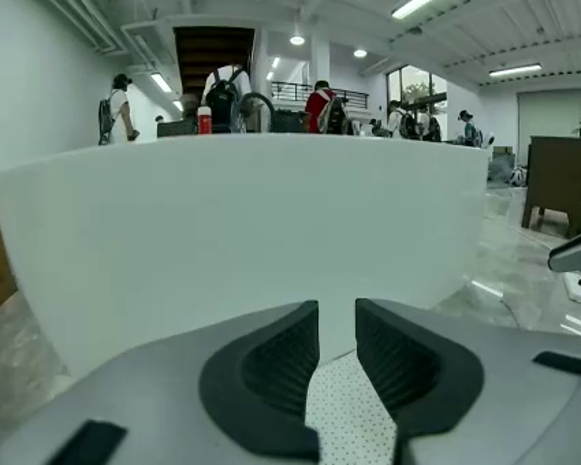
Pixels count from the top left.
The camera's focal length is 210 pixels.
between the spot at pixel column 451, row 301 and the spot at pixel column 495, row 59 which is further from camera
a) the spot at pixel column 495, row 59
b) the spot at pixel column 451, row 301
a)
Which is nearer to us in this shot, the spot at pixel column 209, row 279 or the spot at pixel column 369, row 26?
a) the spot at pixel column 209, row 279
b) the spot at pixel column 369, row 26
a)
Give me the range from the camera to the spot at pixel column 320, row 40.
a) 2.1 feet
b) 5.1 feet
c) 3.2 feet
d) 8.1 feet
d)
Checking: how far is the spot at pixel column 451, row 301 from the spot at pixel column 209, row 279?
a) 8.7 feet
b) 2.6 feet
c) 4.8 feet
b)
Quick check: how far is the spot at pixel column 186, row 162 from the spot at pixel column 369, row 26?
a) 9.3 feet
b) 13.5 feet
b)
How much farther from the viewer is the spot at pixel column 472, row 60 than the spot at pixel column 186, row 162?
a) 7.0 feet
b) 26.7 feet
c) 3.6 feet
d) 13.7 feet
a)
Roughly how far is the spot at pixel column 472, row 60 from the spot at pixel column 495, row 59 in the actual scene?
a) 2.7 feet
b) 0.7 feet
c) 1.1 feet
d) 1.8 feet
d)
